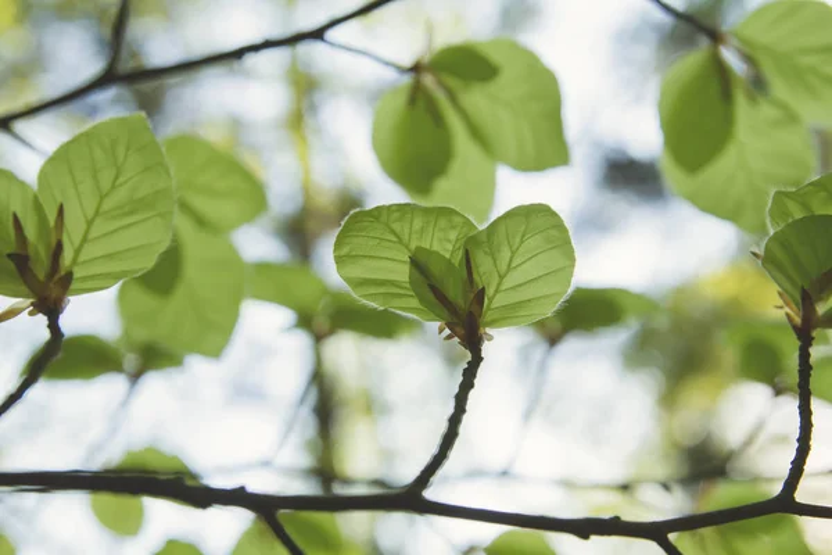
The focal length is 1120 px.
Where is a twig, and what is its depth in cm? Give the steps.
Position in the image: (803, 398)
Edge pixels: (792, 498), (806, 290)
Span in the image = sqrt((806 - 792)^2 + (498 - 290)^2) = 208 px
Physical span: about 5.2 cm
Distance from the camera = focal length * physical span / span in the image = 1120 * 5.2 / 208 = 28.0 cm
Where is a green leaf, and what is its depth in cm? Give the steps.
Position in the image: (110, 201)
Edge pixels: (106, 287), (114, 118)
Span in the image = sqrt((114 - 106)^2 + (287 - 118)^2) = 169 px
Physical span: about 4.6 cm
Distance from the camera = focal length * physical span / span in the image = 1120 * 4.6 / 169 = 30.5 cm
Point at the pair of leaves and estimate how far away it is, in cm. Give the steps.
Position in the image: (443, 232)
Edge pixels: (334, 249), (573, 268)
Span in the image = sqrt((573 - 334)^2 + (268 - 249)^2) = 240 px
Physical span: about 6.2 cm
Distance from the camera = focal length * physical span / span in the image = 1120 * 6.2 / 240 = 28.9 cm
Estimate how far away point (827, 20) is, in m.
0.375
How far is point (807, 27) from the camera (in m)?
0.380
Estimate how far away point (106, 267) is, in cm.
30.9
